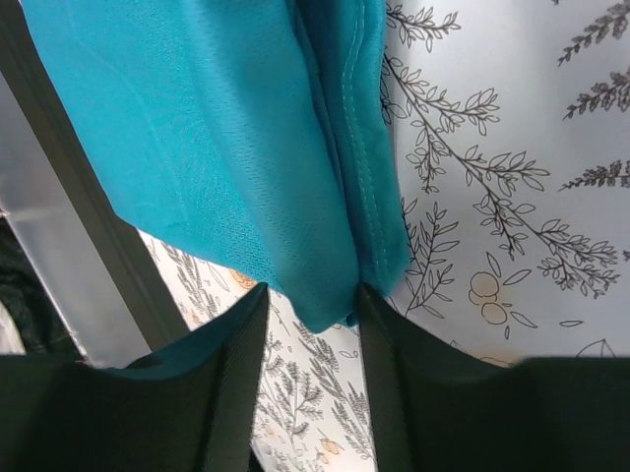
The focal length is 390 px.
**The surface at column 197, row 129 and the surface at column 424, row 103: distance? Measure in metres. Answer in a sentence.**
A straight line from the surface at column 197, row 129 to the surface at column 424, row 103 would be 0.085 metres long.

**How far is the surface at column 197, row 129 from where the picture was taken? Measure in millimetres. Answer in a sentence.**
The camera is separated from the surface at column 197, row 129 by 149 millimetres.

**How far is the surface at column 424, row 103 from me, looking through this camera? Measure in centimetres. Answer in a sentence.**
The surface at column 424, row 103 sits 11.4 centimetres from the camera.

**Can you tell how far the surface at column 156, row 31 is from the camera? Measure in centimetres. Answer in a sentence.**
From where the picture was taken, the surface at column 156, row 31 is about 13.9 centimetres away.

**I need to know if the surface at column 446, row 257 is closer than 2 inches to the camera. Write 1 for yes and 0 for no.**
0

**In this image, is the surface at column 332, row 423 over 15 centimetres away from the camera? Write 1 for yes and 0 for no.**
1

